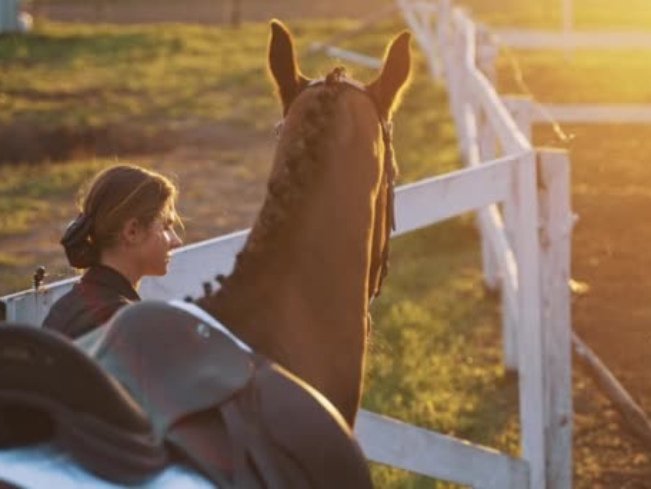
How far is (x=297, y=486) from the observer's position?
229 cm

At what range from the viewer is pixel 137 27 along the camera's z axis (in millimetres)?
21168

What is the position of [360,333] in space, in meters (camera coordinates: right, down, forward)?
(0.07, 0.18, 2.64)

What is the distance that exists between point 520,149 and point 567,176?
0.76 feet

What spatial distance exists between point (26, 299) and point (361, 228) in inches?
32.3

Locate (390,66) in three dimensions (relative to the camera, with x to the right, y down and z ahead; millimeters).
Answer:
(144, -393, 2856)

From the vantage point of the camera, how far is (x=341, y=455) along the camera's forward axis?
2.29 metres

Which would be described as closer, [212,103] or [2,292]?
[2,292]

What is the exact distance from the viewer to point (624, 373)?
570 cm

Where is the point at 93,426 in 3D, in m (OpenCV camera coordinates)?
(-0.38, 0.30, 2.10)

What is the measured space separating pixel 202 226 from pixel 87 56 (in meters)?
9.52

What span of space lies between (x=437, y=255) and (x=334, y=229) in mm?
5638

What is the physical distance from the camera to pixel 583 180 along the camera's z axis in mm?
9275

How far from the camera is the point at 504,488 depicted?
4.18 meters

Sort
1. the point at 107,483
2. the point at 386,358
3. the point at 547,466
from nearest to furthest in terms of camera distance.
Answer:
the point at 107,483
the point at 547,466
the point at 386,358

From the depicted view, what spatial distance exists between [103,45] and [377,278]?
16.8 meters

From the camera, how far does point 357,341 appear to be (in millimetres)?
2629

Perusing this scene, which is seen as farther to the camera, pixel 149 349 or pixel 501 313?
pixel 501 313

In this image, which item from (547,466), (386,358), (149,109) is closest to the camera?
(547,466)

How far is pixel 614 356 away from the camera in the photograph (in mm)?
5919

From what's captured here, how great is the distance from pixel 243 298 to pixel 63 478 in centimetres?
57

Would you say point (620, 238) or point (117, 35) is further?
point (117, 35)

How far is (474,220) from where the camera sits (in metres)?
8.74
